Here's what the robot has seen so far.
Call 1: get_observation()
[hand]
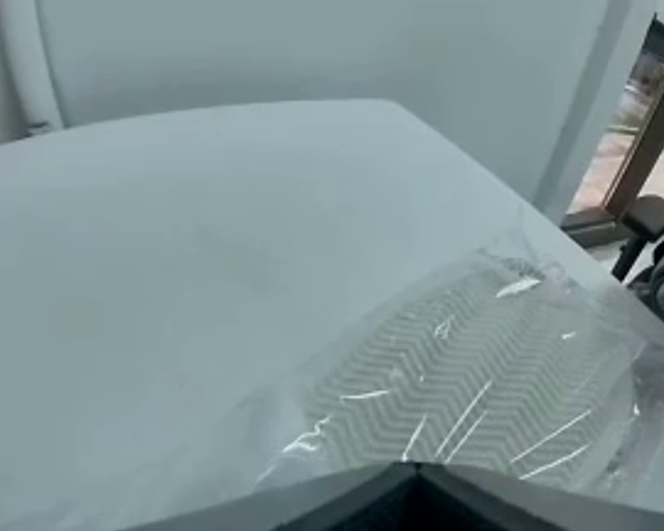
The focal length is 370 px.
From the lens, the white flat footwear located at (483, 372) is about 16 cm away.
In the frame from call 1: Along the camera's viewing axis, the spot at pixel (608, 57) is 55 cm out.
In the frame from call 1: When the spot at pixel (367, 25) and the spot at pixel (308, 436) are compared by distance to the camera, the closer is the spot at pixel (308, 436).
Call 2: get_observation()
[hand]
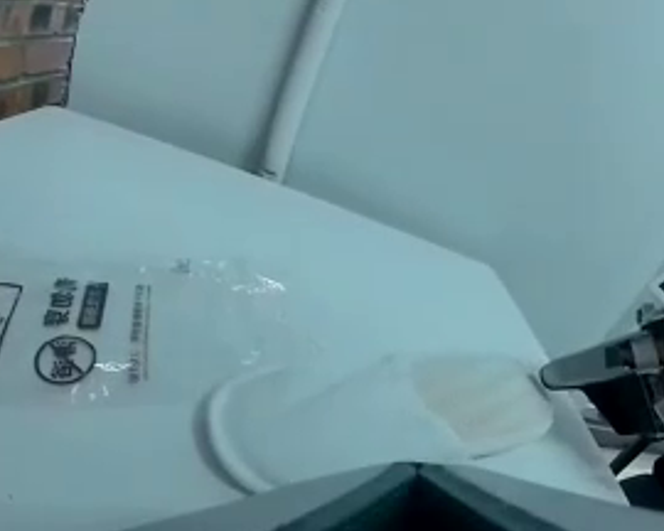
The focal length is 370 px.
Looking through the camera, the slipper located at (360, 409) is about 26 cm away.
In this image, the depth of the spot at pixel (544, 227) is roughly 68 cm.
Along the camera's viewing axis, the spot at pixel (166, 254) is 35 cm out.
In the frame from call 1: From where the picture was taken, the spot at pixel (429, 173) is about 31 cm away.
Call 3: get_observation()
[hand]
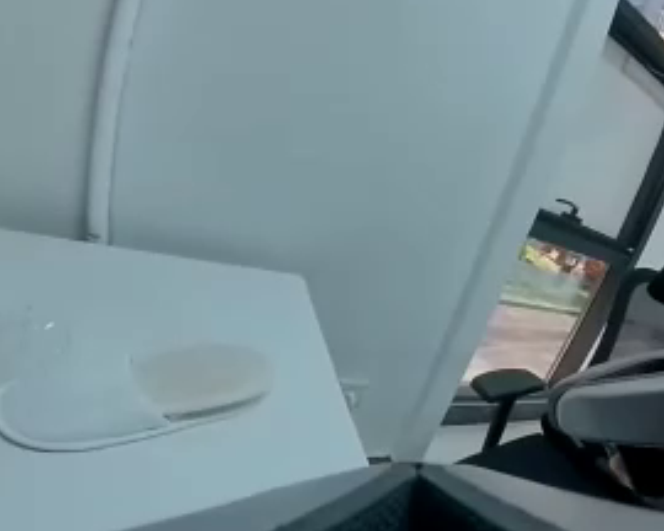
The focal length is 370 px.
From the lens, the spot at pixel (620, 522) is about 5 cm away.
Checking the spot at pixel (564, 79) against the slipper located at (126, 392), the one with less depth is the slipper located at (126, 392).
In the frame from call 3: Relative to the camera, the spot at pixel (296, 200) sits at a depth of 81 cm.
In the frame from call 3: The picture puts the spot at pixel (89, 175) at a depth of 69 cm.
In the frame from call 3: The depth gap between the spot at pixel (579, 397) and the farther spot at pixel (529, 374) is 70 cm.
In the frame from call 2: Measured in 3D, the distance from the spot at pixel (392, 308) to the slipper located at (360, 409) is 16 cm.
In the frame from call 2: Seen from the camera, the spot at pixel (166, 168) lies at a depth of 50 cm.
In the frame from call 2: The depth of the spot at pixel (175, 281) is 32 cm.
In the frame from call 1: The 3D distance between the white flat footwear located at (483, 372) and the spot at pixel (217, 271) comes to 15 cm.
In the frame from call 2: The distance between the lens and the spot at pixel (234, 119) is 62 cm.
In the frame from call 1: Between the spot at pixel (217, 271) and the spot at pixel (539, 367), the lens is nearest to the spot at pixel (539, 367).
